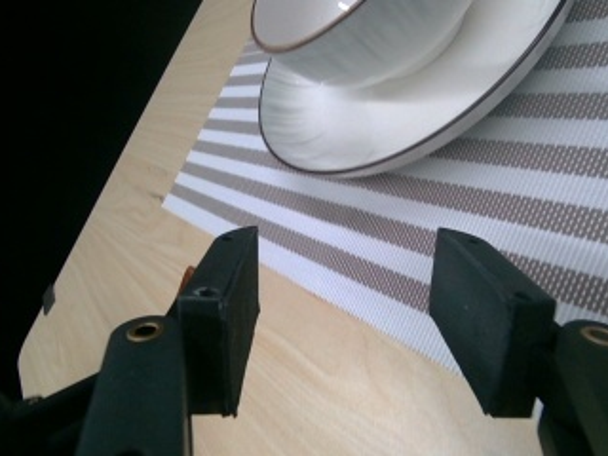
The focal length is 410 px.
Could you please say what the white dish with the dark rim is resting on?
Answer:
A striped placemat.
Which object has the greater depth, the point at x=308, y=284 or the point at x=192, y=118?
Answer:
point at x=192, y=118
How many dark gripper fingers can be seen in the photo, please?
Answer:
Two.
camera to the point at x=504, y=133 distance pls
Measure in inches. Leave out the unit.
Answer:
6.8
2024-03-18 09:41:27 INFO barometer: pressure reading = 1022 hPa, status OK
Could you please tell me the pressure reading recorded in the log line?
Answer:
1022 hPa.
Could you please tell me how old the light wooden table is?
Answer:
Sorry, the photo can't show that.
Which is the more distant of the saucer located at x=398, y=122 and the point at x=40, y=379?
Answer:
point at x=40, y=379
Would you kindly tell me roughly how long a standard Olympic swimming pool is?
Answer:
A standard Olympic swimming pool is 50 metres long.
